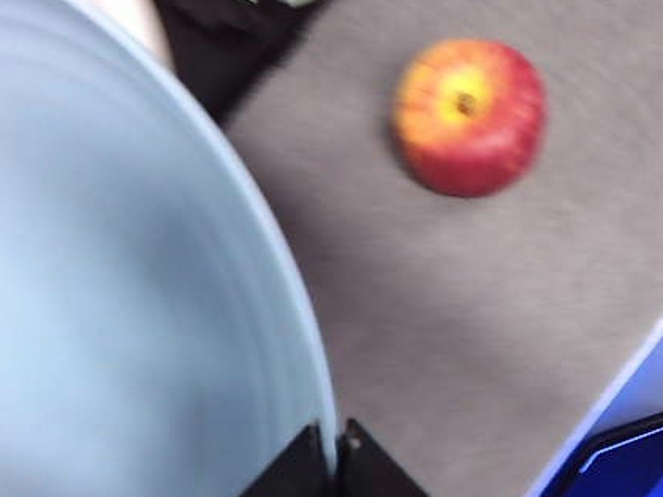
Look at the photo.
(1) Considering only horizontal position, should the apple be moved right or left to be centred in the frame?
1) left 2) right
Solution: 1
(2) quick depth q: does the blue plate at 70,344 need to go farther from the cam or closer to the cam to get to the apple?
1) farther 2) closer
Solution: 1
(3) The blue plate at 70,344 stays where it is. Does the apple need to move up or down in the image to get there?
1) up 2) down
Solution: 2
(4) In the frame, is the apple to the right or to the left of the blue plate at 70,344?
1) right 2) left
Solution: 1
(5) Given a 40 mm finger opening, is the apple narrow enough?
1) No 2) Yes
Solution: 1
